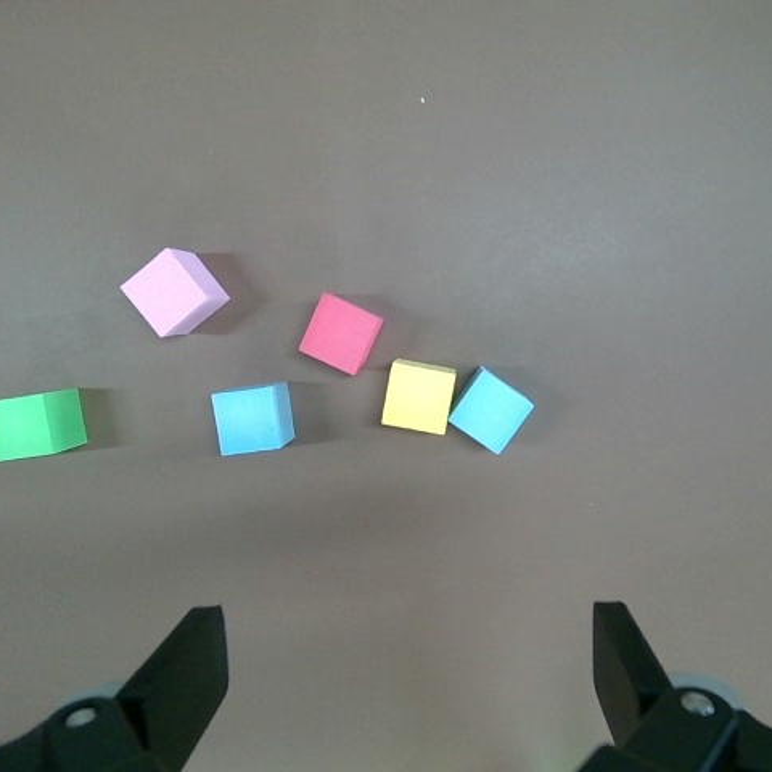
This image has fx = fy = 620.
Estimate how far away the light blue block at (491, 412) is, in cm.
58.2
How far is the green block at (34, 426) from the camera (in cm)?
59.9
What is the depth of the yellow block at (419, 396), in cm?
59.3
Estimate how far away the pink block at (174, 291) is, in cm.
58.8
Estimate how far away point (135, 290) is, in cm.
58.2
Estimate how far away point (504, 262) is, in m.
0.636
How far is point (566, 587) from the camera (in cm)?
67.7
